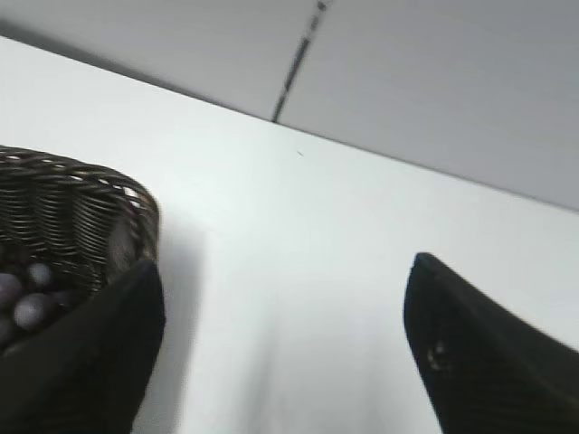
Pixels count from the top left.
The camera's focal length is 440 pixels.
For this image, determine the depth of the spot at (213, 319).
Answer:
30.7 cm
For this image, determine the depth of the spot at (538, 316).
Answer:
33.5 cm
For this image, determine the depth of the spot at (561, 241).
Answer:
36.1 cm
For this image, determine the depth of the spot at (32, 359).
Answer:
7.5 cm
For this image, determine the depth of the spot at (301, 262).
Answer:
32.7 cm
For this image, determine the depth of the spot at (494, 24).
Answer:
30.5 cm
